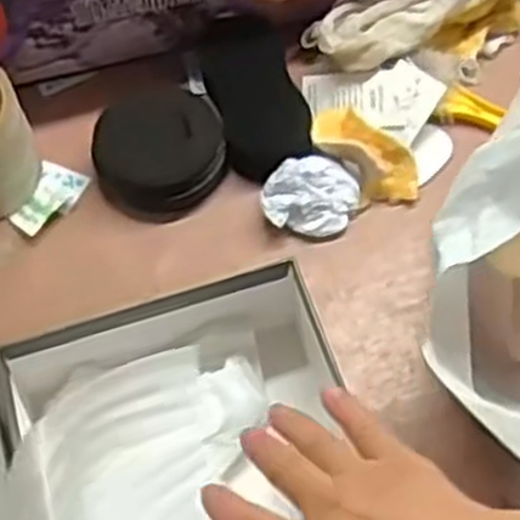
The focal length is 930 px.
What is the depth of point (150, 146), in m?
0.651
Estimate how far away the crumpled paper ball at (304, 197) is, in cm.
66.1
